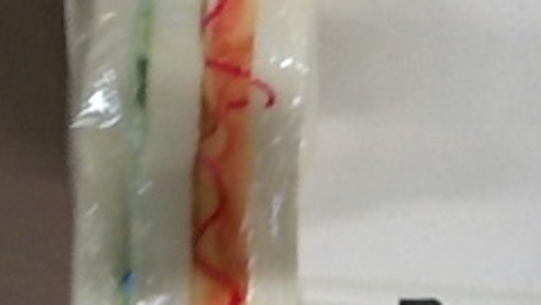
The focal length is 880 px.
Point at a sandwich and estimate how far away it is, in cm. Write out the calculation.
Location: (194, 78)
Edges: (72, 103), (311, 108)
Span in the image = √((311 − 72)² + (108 − 103)²) = 239 px
True span ≈ 5.1 cm
Distance = focal length × true span / span in the image = 880 × 5.1 / 239 = 18.8 cm
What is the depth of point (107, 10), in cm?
18.9
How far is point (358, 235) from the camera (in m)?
0.300
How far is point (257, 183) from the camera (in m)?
0.182
